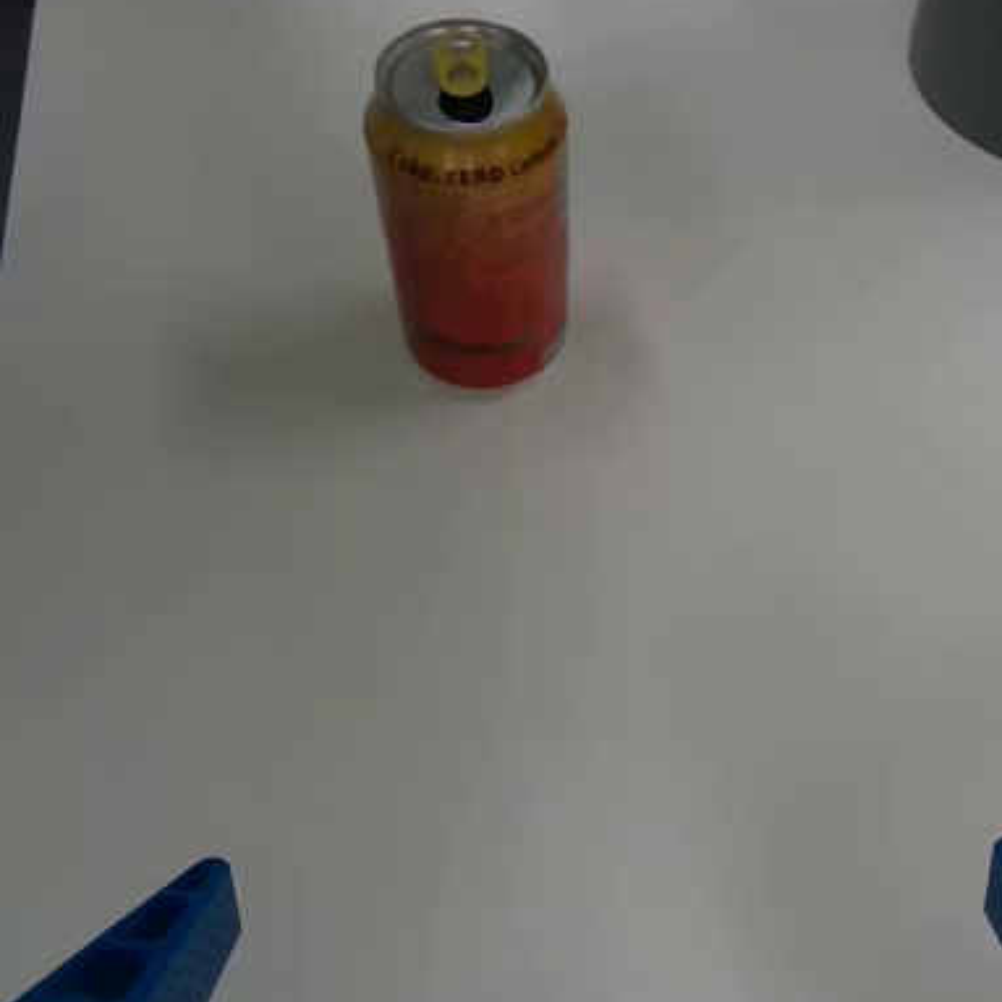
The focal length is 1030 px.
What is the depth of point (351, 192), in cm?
45.2
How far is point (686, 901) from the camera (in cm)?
32.0
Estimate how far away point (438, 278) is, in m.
0.349
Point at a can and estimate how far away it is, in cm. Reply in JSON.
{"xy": [469, 150], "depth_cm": 30.7}
